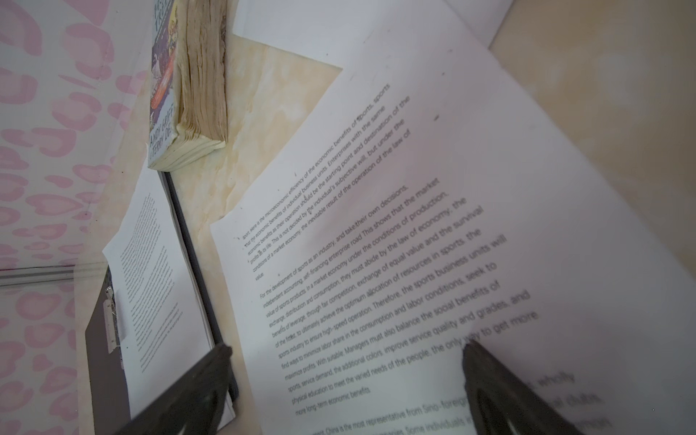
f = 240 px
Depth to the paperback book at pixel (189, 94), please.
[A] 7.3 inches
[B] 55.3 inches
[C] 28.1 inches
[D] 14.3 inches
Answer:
A
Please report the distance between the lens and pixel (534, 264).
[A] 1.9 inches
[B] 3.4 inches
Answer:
B
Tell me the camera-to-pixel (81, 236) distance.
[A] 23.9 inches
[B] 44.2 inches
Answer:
A
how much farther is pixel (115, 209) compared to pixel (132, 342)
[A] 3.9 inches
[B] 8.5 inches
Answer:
A
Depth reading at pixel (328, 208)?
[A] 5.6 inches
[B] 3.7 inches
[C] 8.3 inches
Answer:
A
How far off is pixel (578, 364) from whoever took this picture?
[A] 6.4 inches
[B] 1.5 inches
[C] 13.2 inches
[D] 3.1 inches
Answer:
D
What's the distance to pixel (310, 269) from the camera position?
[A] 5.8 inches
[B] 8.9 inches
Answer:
A
